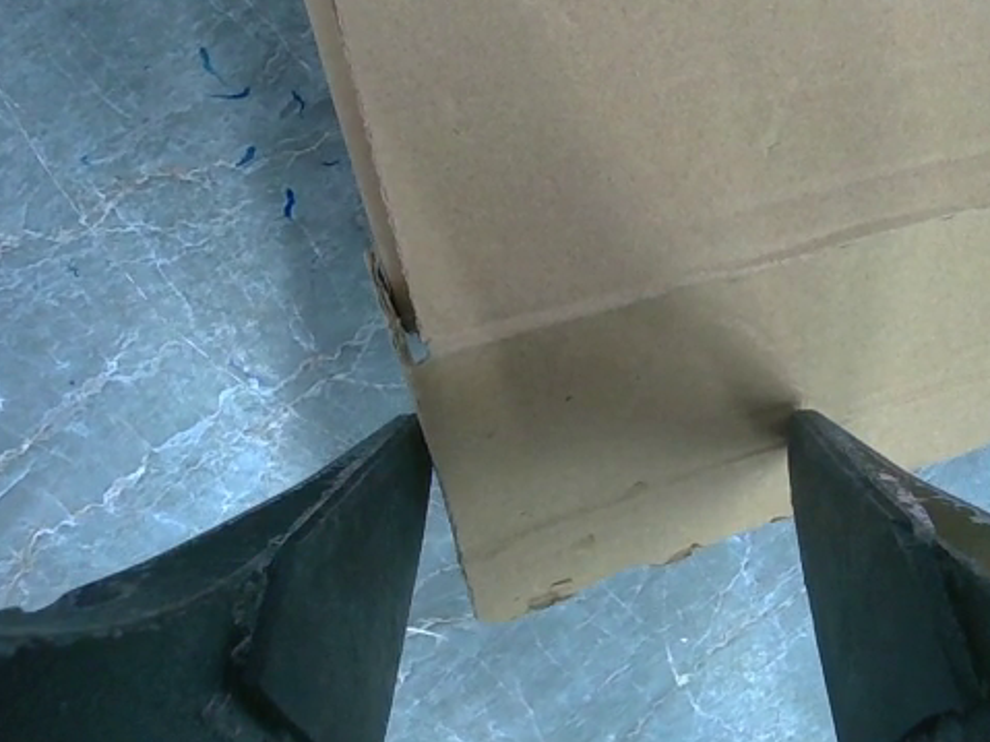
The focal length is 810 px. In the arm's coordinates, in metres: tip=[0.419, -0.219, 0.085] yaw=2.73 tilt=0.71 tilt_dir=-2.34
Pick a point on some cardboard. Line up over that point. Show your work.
Cardboard: pixel (738, 127)
Where the gripper would land: (599, 427)
Error right in the picture ≈ 0.022 m
Error up in the picture ≈ 0.053 m
Picture right, in the arm's axes = (cos(yaw), sin(yaw)) = (cos(2.73), sin(2.73)) = (-0.916, 0.400)
Picture up, in the arm's axes = (-sin(yaw), cos(yaw)) = (-0.400, -0.916)
Move = error right × picture right + error up × picture up = 0.022 × (-0.916, 0.400) + 0.053 × (-0.400, -0.916) = (-0.041, -0.040) m
Goal = tip + move = (0.419, -0.219) + (-0.041, -0.040) = (0.378, -0.259) m
Length of the move = √((-0.041)² + (-0.040)²) = 0.057 m
Lined up before moving (within 0.02 m)? 0.057 ≥ 0.02, so no
